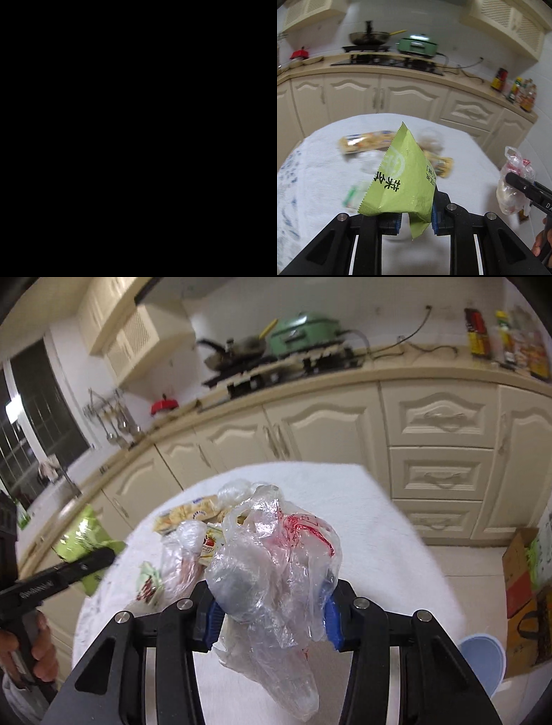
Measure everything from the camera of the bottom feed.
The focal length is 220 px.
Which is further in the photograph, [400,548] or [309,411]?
[309,411]

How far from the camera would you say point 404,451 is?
0.603m

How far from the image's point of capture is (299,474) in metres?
0.329

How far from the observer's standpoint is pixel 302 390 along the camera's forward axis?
615mm

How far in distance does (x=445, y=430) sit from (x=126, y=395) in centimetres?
199.7

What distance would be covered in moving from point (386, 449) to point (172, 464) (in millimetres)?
1110

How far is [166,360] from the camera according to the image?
1264 millimetres

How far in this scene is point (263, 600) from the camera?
0.079 metres

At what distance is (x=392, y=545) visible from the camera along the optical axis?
17.5cm

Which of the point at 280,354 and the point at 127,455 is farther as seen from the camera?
the point at 127,455

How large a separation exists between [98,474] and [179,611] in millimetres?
1609

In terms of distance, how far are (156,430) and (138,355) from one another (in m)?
0.609

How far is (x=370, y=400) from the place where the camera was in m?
0.547

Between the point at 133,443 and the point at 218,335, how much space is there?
999mm

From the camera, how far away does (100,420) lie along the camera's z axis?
114.2 centimetres

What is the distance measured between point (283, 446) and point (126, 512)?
0.898m

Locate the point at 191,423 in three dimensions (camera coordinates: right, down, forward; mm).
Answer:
(-381, -356, 895)

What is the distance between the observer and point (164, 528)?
1.060ft

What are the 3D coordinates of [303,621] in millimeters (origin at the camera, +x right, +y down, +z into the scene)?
(12, 50, 80)

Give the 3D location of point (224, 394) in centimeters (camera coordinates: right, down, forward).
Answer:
(-29.0, -60.7, 112.1)

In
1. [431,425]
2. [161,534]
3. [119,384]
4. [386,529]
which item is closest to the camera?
[386,529]

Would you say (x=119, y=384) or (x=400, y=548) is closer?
(x=400, y=548)

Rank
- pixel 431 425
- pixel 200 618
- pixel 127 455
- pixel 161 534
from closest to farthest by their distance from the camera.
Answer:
pixel 200 618
pixel 161 534
pixel 431 425
pixel 127 455
